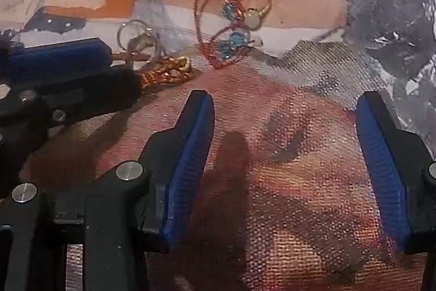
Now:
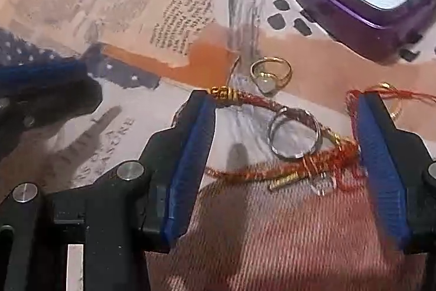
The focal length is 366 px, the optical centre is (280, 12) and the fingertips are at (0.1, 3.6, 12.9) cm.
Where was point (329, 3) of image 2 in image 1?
out of view
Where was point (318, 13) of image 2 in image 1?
out of view
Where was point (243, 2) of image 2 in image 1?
out of view
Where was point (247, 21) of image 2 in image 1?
out of view
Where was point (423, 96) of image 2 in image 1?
out of view
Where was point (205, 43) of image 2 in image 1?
out of view
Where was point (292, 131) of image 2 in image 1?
[179, 32]
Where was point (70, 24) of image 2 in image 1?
[23, 5]
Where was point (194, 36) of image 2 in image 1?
out of view
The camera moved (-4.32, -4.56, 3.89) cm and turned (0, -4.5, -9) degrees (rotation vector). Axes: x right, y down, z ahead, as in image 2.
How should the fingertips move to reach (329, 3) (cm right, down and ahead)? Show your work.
In image 1: out of view, so can't triangulate
Depth ≈ 16.9 cm
Right of the camera = (x - centre x) × depth / focal length = (329 - 280) × 16.9 / 366 = 2.3 cm
Down from the camera = (y - centre y) × depth / focal length = (3 - 12) × 16.9 / 366 = -0.4 cm
From the fingertips = (right, down, depth) - fingertips = (2.3, -0.4, 16.9) - (0.1, 3.6, 12.9) = (2.2, -4.0, 4.0) cm
Is that point where the fingertips would close? no
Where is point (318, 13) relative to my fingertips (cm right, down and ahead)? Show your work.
In image 1: out of view, so can't triangulate
Depth ≈ 18.3 cm
Right of the camera = (x - centre x) × depth / focal length = (318 - 280) × 18.3 / 366 = 1.9 cm
Down from the camera = (y - centre y) × depth / focal length = (13 - 12) × 18.3 / 366 = 0.1 cm
From the fingertips = (right, down, depth) - fingertips = (1.9, 0.1, 18.3) - (0.1, 3.6, 12.9) = (1.8, -3.5, 5.4) cm
Is that point where the fingertips would close? no
